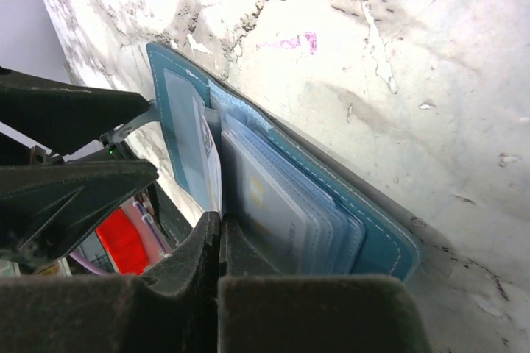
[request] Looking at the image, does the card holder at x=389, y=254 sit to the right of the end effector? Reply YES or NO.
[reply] YES
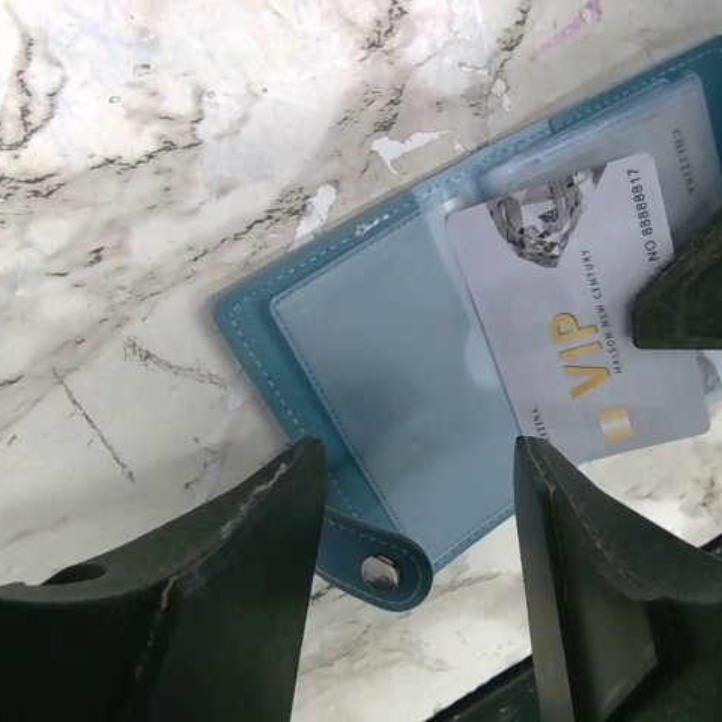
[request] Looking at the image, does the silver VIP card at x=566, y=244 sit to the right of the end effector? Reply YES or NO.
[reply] YES
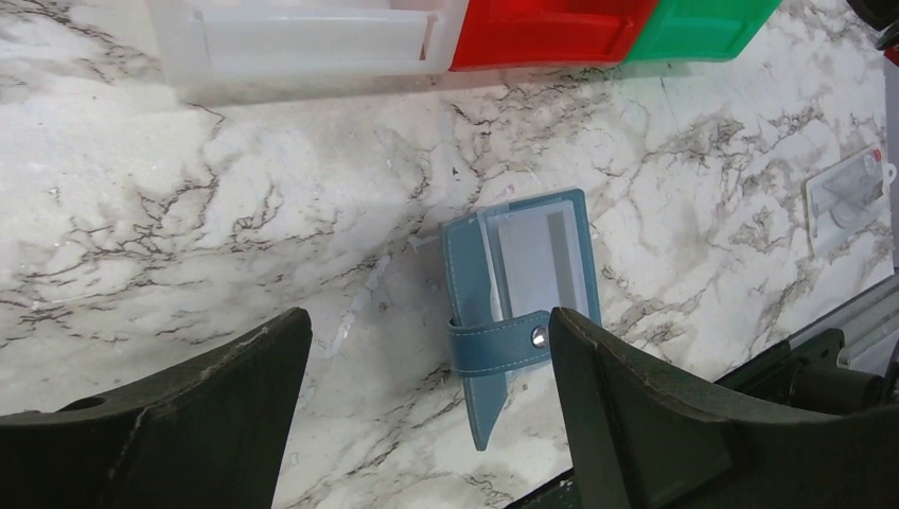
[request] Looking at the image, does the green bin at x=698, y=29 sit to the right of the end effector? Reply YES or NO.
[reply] YES
